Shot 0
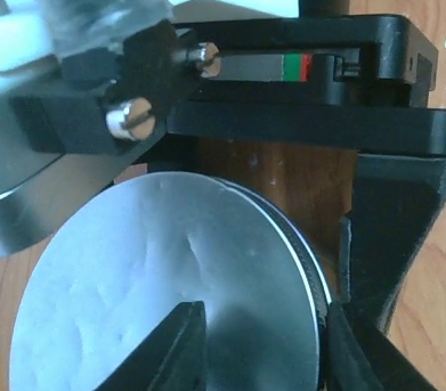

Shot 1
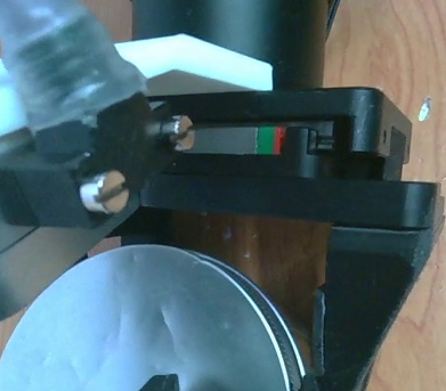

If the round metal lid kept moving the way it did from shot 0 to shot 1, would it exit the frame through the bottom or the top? the bottom
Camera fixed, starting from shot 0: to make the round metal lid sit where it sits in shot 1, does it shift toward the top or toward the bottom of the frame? toward the bottom
